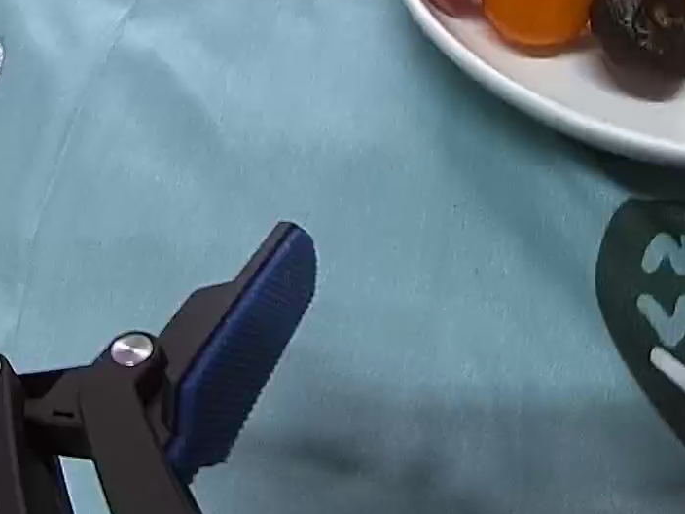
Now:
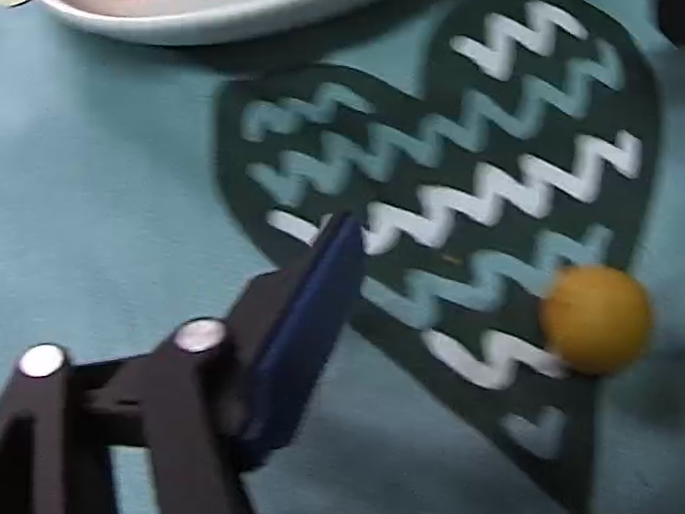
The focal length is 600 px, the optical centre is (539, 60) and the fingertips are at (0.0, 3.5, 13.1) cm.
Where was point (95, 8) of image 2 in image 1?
[472, 49]
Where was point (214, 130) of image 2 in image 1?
[601, 244]
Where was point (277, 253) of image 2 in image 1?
[655, 392]
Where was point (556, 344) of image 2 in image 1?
out of view
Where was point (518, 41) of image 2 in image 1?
out of view
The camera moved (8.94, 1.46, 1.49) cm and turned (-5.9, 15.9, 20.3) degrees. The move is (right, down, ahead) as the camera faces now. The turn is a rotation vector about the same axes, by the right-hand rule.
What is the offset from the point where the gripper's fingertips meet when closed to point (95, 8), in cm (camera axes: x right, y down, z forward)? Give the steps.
Match in image 1: (472, 49)
Lens distortion: too large to triangulate
Depth: about 19.1 cm
Right of the camera: about -17.7 cm
Down from the camera: about -2.1 cm
Offset = (right, down, depth) - fingertips = (-17.7, -2.1, 19.1) - (0.0, 3.5, 13.1) = (-17.7, -5.6, 6.0) cm
Would the fingertips close on that exact spot? no
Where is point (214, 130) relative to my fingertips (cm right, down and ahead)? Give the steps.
Match in image 1: (601, 244)
Lens distortion: too large to triangulate
Depth: about 16.9 cm
Right of the camera: about -10.3 cm
Down from the camera: about 2.2 cm
Offset = (right, down, depth) - fingertips = (-10.3, 2.2, 16.9) - (0.0, 3.5, 13.1) = (-10.3, -1.3, 3.8) cm
Would the fingertips close on that exact spot? no
